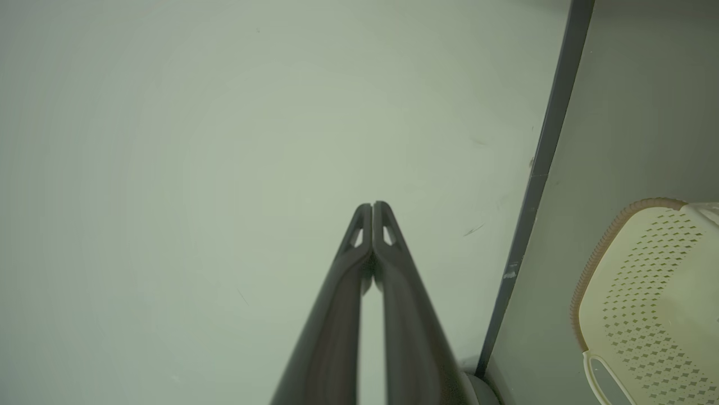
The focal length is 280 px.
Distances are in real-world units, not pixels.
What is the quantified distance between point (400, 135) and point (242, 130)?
30.1cm

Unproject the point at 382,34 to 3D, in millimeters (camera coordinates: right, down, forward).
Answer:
(37, -274, 456)

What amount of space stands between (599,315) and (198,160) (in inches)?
28.95

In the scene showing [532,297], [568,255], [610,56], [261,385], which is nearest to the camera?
[610,56]

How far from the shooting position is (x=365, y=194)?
0.633m

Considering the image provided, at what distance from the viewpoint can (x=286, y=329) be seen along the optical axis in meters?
0.881

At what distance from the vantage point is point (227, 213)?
0.614 meters

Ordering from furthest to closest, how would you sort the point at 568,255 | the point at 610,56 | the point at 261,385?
the point at 261,385
the point at 568,255
the point at 610,56

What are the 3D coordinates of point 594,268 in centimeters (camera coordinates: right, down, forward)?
(32.7, 9.3, 38.2)

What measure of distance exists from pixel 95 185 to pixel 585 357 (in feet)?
2.970

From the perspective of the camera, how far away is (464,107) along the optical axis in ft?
1.778

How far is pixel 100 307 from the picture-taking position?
717 millimetres

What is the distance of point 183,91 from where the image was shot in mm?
464

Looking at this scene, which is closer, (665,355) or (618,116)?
(665,355)

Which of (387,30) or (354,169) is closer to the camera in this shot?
(387,30)

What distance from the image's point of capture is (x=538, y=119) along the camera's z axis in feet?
1.885

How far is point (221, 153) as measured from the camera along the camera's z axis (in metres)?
0.534

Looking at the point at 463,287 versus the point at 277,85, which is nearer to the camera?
the point at 277,85

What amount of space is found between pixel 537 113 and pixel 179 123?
2.267ft

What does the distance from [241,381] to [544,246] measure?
1.132 meters

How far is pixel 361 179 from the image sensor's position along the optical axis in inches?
24.01

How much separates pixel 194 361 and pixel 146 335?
0.197 meters

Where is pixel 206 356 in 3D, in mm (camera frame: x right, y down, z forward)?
(-511, 516, 912)
